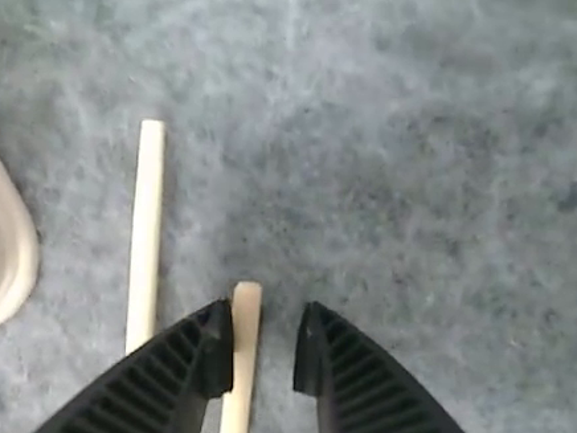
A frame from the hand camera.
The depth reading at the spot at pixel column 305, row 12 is 11.5 cm.
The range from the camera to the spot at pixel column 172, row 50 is 12.1 cm.
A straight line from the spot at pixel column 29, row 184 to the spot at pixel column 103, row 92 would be 2.6 cm long.
